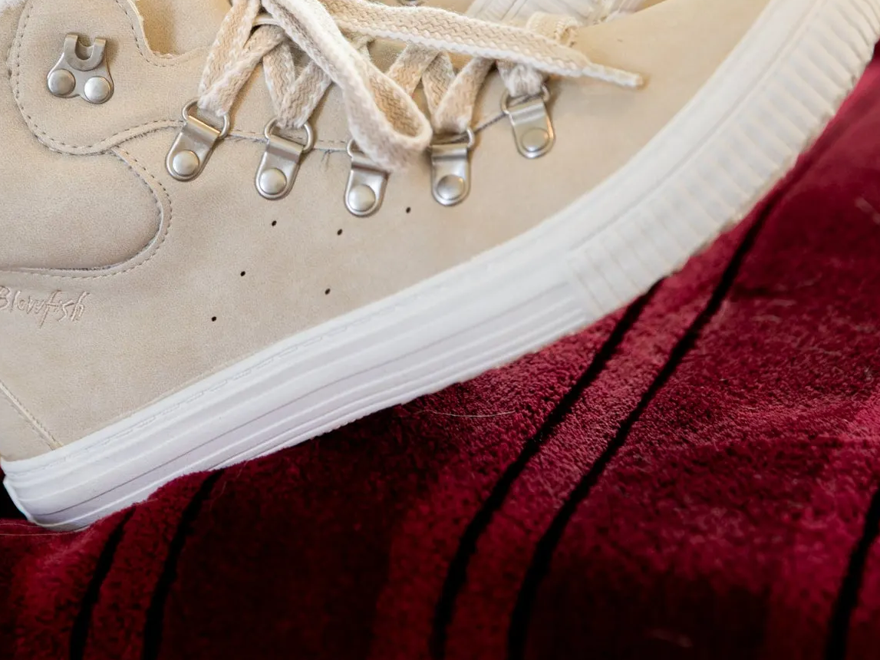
The length of the white rubber sole at pixel (503, 278) is about 10.3 inches.
